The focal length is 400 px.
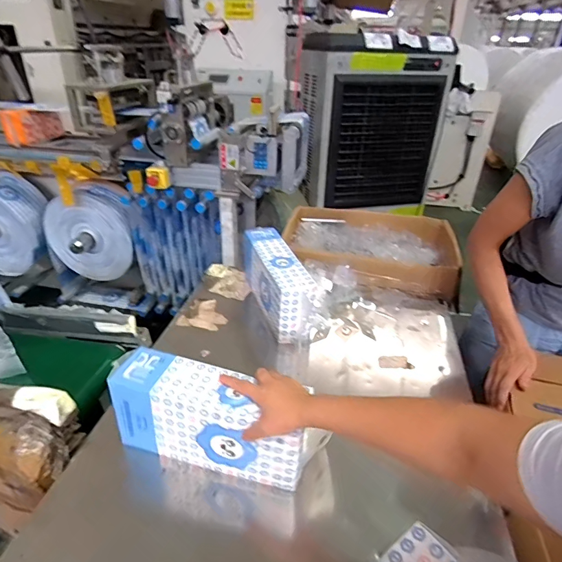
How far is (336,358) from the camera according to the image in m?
0.924

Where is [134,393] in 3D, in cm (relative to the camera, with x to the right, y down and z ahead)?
(-22.9, 17.7, 62.3)

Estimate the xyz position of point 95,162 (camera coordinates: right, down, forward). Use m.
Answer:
(-0.683, -0.437, 1.459)

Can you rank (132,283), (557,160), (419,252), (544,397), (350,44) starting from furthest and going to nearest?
(132,283) → (350,44) → (419,252) → (544,397) → (557,160)

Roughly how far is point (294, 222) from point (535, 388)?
33.92 inches

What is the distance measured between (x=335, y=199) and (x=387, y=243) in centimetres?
74.8

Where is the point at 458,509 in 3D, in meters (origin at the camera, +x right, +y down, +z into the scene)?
(0.281, 0.363, 0.628)

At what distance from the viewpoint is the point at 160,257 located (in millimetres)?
1803

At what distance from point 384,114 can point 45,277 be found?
80.12 inches

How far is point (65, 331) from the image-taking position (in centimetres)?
91.8

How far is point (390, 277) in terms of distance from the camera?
1158 mm

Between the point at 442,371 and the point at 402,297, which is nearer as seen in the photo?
the point at 442,371

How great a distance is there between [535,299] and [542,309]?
0.028 m

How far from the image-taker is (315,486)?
73.1cm

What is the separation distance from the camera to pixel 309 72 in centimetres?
188.8

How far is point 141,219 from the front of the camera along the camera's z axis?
1700 mm

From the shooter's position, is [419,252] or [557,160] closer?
[557,160]

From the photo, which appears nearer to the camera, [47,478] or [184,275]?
[47,478]

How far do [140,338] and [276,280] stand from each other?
0.332m

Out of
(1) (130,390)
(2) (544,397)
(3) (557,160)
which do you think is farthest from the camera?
(2) (544,397)

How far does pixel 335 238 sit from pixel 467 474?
1.015 m

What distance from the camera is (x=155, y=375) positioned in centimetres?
64.7

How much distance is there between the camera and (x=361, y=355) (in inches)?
36.87
